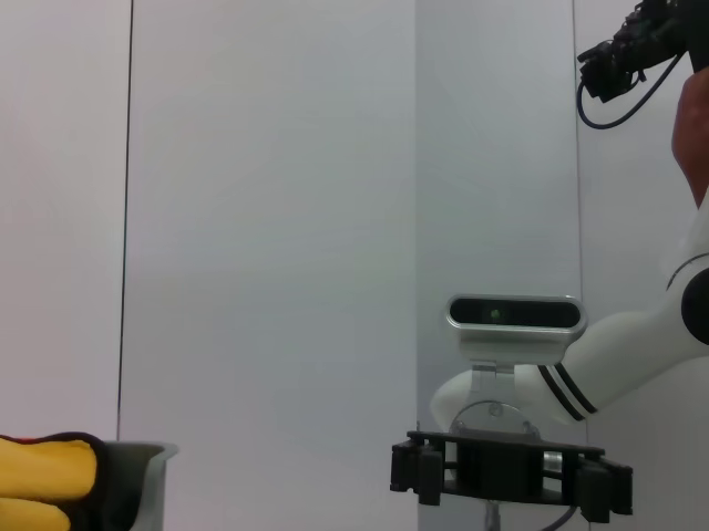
The spot at (x=331, y=210) is at a depth of 92 centimeters.
The camera is separated from the spot at (x=497, y=173) by 95 centimeters.
Taking depth into account, the spot at (x=349, y=363) and the spot at (x=671, y=179) are 50 centimeters apart.
In camera coordinates, the spot at (x=175, y=478) has a depth of 87 centimeters.
